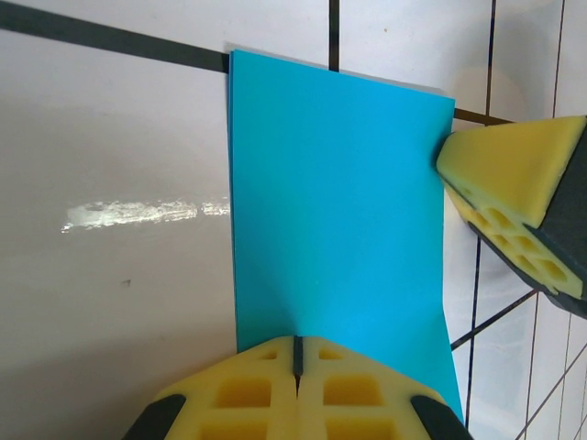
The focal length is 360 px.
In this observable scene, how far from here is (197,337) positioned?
0.08 meters

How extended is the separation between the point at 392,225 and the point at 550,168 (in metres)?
0.05

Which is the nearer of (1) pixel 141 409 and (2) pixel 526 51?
(1) pixel 141 409

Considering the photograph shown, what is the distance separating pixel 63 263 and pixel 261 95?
5.2cm

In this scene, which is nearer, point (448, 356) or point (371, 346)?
point (371, 346)

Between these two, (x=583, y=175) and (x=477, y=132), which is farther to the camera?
(x=477, y=132)

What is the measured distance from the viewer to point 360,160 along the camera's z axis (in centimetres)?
10.5

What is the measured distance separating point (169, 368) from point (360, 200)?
0.07m

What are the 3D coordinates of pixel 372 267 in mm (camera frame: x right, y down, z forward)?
(25, 14, 113)

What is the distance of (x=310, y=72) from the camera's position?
9.0 cm

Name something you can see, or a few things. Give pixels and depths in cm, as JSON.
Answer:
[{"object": "white tiled table", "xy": [110, 275], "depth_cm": 6.5}]

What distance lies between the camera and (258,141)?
82mm

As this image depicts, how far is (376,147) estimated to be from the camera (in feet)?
0.36

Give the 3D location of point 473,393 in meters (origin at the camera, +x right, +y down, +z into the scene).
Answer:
(0.093, 0.087, 0.183)

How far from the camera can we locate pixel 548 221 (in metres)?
0.10

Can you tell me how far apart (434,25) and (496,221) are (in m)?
0.07

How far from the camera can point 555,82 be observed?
8.65 inches

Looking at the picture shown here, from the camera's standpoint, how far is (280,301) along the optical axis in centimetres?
9.1
